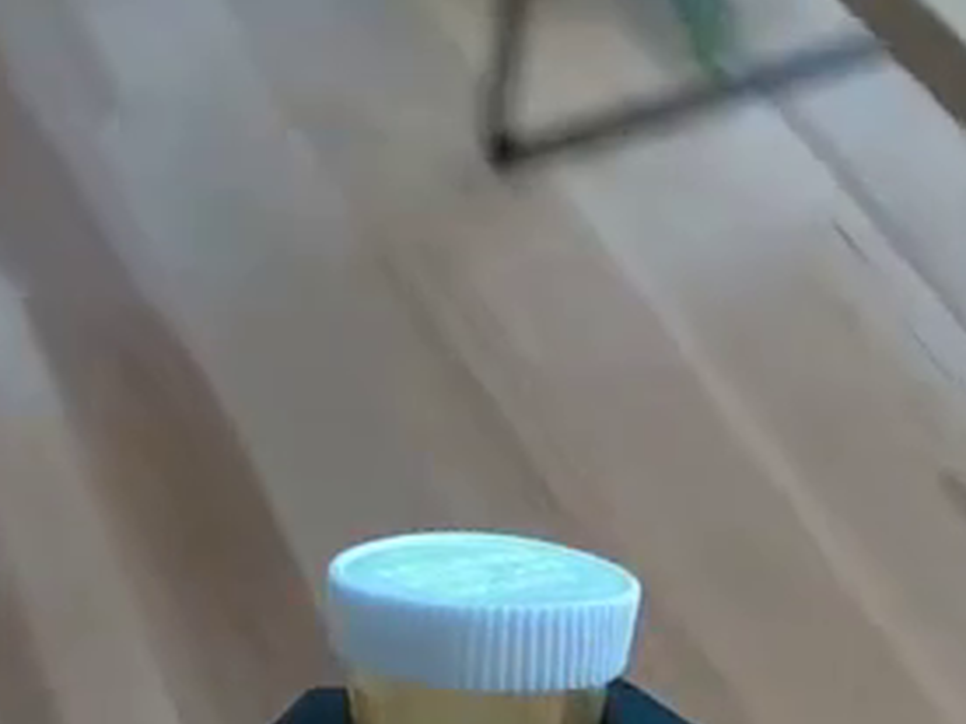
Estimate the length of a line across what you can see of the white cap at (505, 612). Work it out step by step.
Actual size ≈ 2.6 cm
Edge pixels: (327, 612), (635, 612)
Size in pixels = 635 - 327 = 308 px
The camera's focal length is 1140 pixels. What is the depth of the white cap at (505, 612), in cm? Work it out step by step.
Distance = focal length · actual size / size in pixels = 1140 · 2.6 / 308 = 9.6 cm
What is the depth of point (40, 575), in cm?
30.0
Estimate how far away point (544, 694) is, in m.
0.091
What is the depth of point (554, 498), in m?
0.318
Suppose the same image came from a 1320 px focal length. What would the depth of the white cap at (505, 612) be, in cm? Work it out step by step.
Distance = focal length · actual size / size in pixels = 1320 · 2.6 / 308 = 11.1 cm
